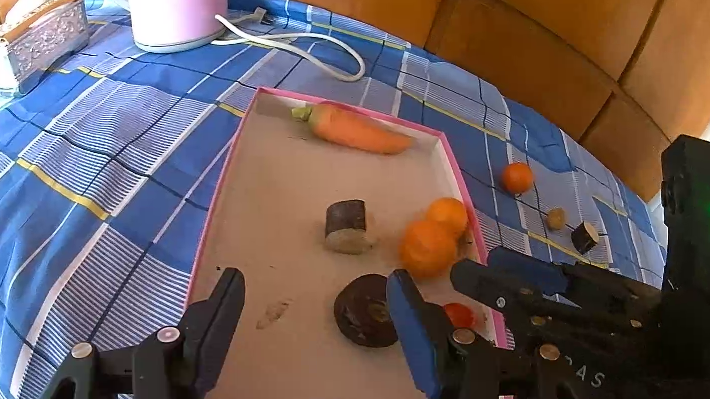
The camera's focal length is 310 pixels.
Is the carrot located at (x=343, y=127) more than 2 centimetres in width?
1. No
2. Yes
2

Next: the carrot located at (x=343, y=127) or the red tomato located at (x=461, y=315), which is closer to the camera?
1. the carrot
2. the red tomato
2

